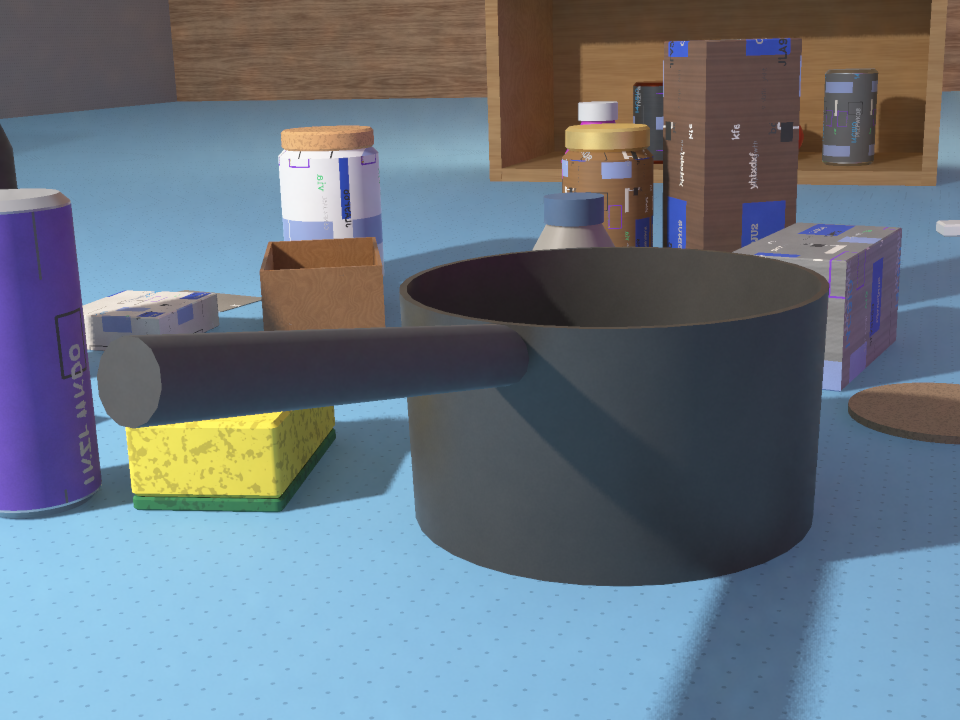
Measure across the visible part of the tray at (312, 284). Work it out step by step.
Physical size ≈ 8.1 cm
Opposite edges: (261, 287), (382, 281)
Size in pixels = sqrt((382 - 261)^2 + (287 - 281)^2) = 121 px
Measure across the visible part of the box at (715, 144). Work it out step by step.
Physical size ≈ 8.9 cm
Opposite edges: (663, 144), (798, 145)
Size in pixels = sqrt((798 - 663)^2 + (145 - 144)^2) = 135 px
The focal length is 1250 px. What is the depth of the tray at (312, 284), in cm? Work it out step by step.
Distance from the camera = focal length * physical size / size in pixels = 1250 * 8.1 / 121 = 83.7 cm
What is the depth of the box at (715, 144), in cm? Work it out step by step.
Distance from the camera = focal length * physical size / size in pixels = 1250 * 8.9 / 135 = 82.4 cm
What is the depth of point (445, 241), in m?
1.22
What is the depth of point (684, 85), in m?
0.80
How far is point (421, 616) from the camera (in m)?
0.43
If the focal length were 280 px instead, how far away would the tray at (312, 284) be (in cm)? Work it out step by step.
Distance from the camera = focal length * physical size / size in pixels = 280 * 8.1 / 121 = 18.7 cm
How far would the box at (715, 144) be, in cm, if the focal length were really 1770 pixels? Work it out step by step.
Distance from the camera = focal length * physical size / size in pixels = 1770 * 8.9 / 135 = 116.7 cm
